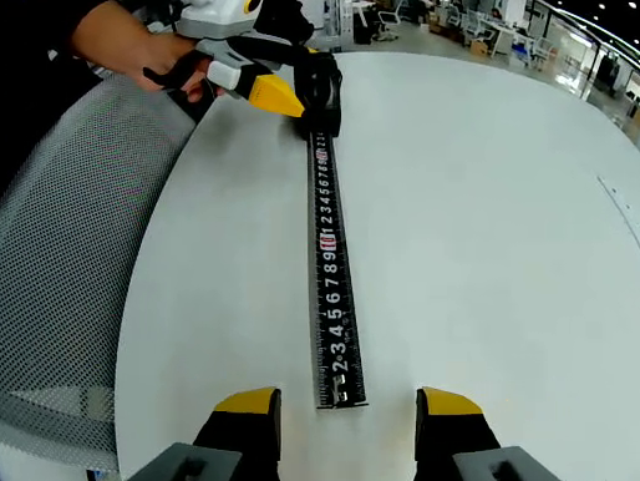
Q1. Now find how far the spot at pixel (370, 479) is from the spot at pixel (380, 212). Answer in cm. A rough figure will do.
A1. That's roughly 18 centimeters.

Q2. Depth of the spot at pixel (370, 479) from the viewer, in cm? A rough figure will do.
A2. Maybe 10 centimeters.

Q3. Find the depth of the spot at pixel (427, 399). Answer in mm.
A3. The depth is 83 millimeters.

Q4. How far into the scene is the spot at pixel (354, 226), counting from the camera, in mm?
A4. It's roughly 188 millimeters from the lens.

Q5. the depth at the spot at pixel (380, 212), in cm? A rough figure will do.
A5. The depth is 19 centimeters.

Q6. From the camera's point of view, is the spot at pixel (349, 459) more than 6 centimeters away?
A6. Yes.

